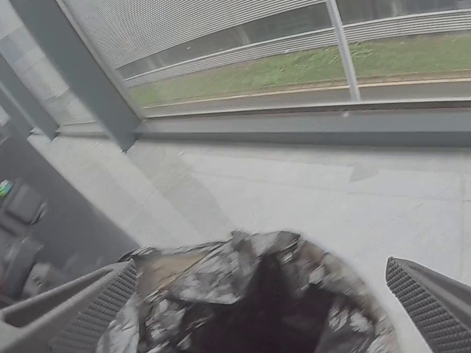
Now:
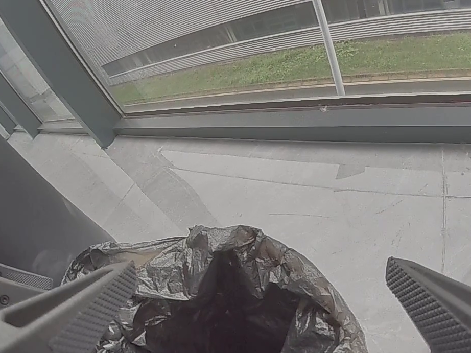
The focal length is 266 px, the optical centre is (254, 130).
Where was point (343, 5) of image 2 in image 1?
[356, 6]
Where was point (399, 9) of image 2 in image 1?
[413, 9]
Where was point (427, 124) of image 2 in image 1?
[444, 124]
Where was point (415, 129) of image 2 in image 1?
[432, 130]
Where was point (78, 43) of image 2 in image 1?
[94, 48]
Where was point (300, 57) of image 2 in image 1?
[314, 59]
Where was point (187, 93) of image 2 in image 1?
[203, 96]
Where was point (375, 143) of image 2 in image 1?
[392, 144]
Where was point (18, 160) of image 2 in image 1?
[43, 162]
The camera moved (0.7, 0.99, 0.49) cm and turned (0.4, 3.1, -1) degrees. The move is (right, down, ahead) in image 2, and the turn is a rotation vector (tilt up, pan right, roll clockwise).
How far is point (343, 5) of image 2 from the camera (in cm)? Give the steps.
In image 1: (356, 6)
Lens distortion: too large to triangulate
Depth by eye ≈ 46.1 cm
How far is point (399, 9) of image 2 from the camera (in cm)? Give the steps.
In image 1: (413, 9)
Lens distortion: too large to triangulate
Depth by eye ≈ 41.9 cm
